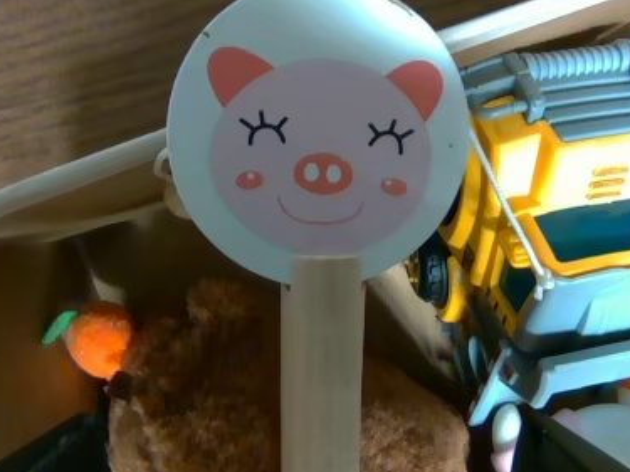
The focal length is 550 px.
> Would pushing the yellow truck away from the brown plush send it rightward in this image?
Yes
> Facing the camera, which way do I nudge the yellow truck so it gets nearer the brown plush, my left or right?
Right
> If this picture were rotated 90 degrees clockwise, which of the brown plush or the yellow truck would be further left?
The brown plush
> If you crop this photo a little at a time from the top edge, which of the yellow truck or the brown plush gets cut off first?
The yellow truck
